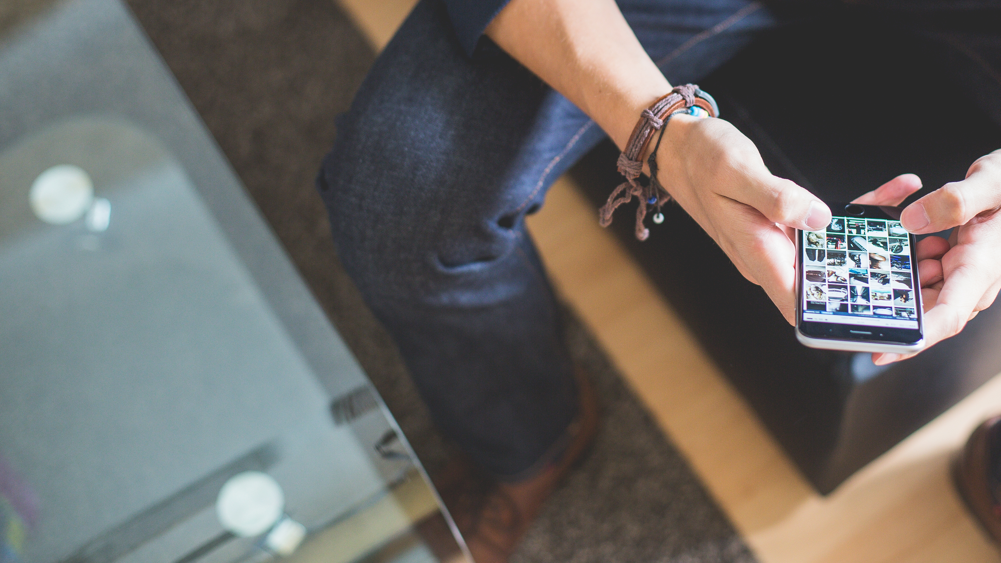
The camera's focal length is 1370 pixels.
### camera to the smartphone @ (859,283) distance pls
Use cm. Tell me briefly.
I'd say 75.1 centimetres.

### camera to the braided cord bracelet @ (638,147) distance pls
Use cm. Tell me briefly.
I'd say 81.0 centimetres.

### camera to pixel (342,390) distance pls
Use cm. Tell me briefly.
I'd say 89.0 centimetres.

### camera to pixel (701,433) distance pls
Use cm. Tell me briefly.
I'd say 110.1 centimetres.

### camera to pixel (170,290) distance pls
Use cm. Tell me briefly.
I'd say 98.3 centimetres.

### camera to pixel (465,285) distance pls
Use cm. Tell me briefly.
I'd say 89.3 centimetres.

